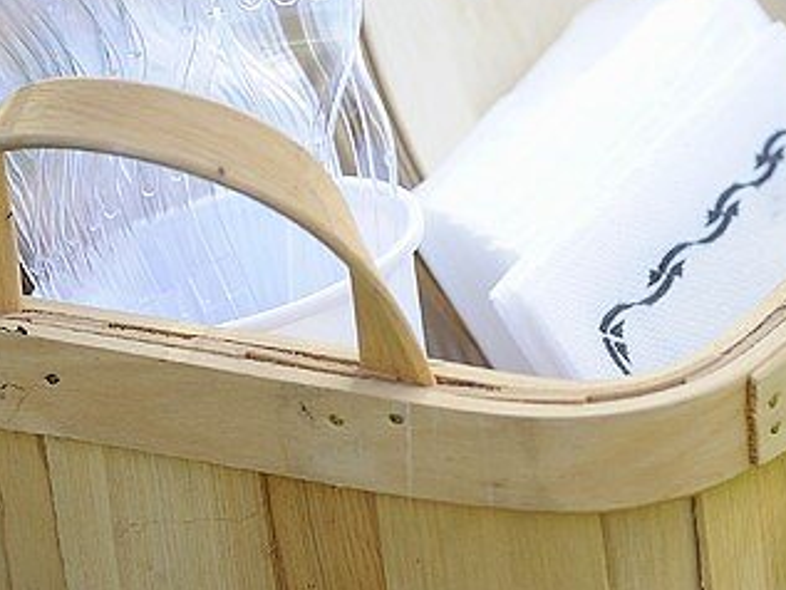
Measured in 3D, the distance from the white plastic cup at pixel (249, 266) to the white paper napkin at pixel (571, 132) is 3.5 in.
Along the camera's viewing axis, the white paper napkin at pixel (571, 132) is 40.2 in out.
